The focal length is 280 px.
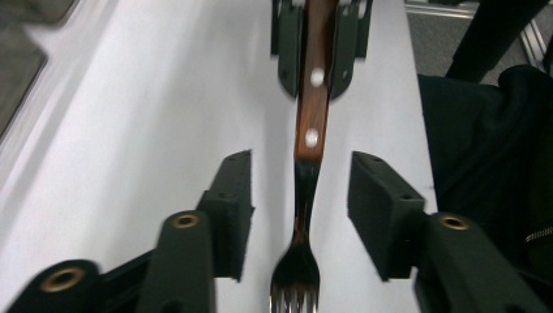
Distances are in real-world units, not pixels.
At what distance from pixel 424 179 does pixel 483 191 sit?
11.9cm

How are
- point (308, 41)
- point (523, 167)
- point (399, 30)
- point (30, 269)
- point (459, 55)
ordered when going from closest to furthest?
point (308, 41) → point (30, 269) → point (399, 30) → point (523, 167) → point (459, 55)

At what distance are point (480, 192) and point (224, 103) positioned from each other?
0.752ft

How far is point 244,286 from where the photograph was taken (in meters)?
0.146

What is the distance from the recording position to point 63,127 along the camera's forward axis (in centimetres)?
18.1

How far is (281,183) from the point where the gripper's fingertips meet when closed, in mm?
56

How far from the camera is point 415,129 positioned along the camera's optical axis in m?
0.183

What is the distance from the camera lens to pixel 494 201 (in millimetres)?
239

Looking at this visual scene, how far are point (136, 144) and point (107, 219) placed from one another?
48 mm

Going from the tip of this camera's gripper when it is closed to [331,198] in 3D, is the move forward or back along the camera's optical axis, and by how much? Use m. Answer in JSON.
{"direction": "forward", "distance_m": 0.051}

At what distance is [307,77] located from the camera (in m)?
0.107

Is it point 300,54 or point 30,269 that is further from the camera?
point 30,269

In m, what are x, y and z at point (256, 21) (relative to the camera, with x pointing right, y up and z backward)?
(-0.016, 0.105, -0.220)

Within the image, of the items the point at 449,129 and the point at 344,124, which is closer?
the point at 344,124

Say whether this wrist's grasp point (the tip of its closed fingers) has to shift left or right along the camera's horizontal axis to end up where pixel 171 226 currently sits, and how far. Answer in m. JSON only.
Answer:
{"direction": "left", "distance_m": 0.035}

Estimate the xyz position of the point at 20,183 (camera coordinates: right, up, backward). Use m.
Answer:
(-0.151, -0.016, -0.166)

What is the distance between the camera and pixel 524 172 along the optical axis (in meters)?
0.238

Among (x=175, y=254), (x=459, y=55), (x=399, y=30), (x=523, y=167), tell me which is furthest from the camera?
(x=459, y=55)

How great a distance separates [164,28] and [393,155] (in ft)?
0.625

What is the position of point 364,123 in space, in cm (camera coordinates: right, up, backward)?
(5.7, 2.2, -18.4)

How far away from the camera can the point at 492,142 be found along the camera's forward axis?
0.834ft

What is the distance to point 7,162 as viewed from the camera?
0.561 feet

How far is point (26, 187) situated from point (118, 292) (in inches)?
5.99

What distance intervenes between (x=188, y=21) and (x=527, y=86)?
31.8cm

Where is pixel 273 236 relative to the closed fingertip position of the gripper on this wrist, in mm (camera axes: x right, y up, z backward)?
(-11, -37, -42)

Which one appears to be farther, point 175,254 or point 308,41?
point 308,41

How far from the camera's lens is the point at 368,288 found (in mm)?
146
